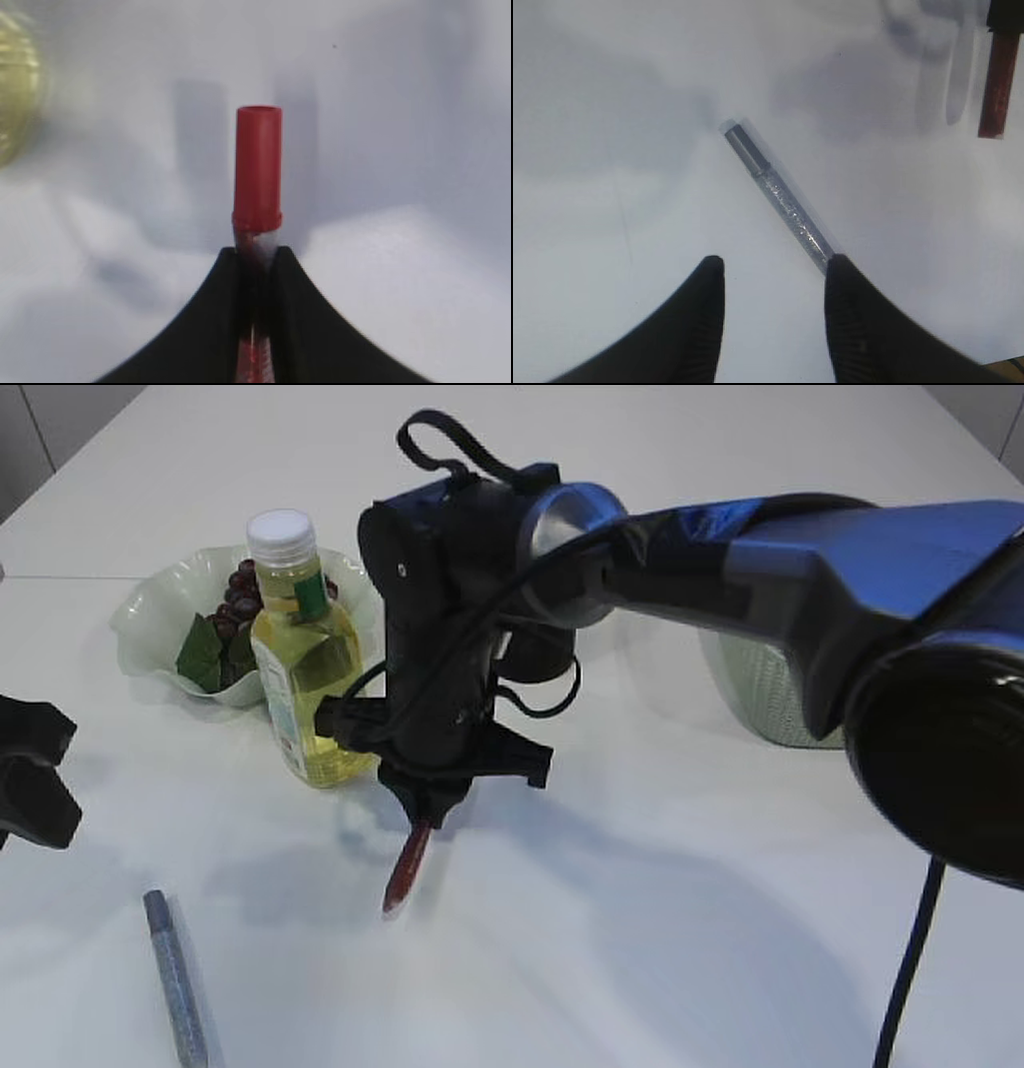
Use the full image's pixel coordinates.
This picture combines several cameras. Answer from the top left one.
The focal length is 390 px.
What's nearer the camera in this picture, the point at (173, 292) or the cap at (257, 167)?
cap at (257, 167)
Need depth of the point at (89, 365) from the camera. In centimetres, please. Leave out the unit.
17.3
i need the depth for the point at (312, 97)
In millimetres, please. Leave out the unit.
124
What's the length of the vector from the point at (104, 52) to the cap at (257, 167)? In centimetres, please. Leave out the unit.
6.9
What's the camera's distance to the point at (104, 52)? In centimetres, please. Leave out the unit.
12.8
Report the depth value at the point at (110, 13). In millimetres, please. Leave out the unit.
124
